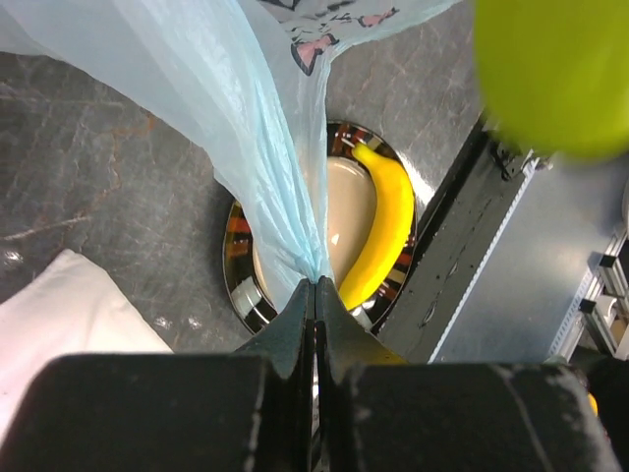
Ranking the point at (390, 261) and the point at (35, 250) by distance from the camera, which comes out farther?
The point at (390, 261) is further.

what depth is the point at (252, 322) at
332 mm.

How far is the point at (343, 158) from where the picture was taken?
About 364 mm.

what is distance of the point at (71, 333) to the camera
It's about 253 mm away.

